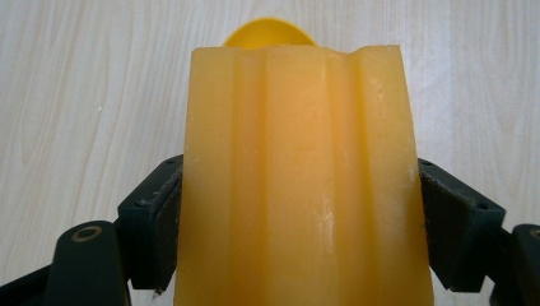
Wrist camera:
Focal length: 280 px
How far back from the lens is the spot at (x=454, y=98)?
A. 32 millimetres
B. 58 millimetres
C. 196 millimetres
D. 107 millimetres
C
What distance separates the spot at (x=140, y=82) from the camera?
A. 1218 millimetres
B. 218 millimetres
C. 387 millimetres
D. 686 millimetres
B
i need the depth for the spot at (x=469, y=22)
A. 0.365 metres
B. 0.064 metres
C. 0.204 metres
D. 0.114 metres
C
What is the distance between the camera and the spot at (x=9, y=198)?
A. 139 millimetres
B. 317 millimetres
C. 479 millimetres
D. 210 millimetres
D
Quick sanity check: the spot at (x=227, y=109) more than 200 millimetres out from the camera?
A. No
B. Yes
A
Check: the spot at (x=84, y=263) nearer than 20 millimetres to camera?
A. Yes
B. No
B
